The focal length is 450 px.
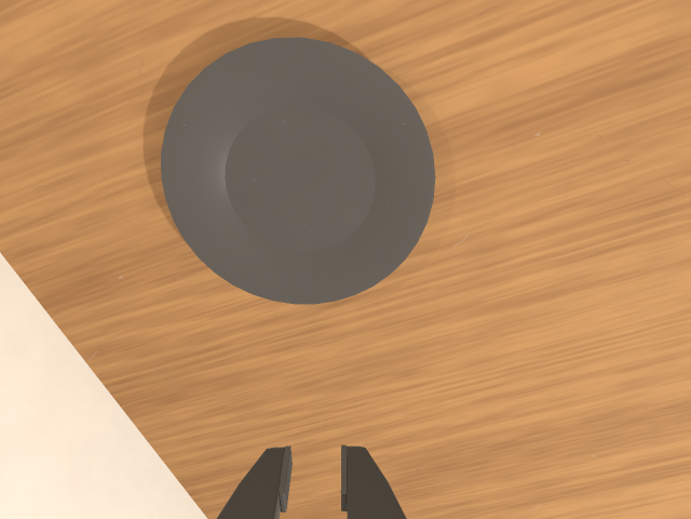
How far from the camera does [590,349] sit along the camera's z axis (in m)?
0.400

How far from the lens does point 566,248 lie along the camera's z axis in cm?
35.6

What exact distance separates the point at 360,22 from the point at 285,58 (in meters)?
0.053

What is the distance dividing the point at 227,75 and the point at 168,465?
397 millimetres

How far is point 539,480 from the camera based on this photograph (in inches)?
18.80

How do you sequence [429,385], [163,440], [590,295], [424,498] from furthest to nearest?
[424,498], [163,440], [429,385], [590,295]

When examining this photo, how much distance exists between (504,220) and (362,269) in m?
0.115

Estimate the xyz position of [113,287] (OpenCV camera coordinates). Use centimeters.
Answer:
(-19.3, 2.3, 37.9)

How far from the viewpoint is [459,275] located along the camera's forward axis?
36.9 cm

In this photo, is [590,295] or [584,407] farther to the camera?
[584,407]

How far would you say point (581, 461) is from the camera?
463 millimetres

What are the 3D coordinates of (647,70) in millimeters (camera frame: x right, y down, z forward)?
(198, -124, 298)

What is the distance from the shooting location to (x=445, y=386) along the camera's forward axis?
0.422 m

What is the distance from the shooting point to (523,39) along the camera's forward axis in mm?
291

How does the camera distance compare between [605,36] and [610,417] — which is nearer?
[605,36]

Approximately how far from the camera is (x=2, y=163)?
0.333 meters

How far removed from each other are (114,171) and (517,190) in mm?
297
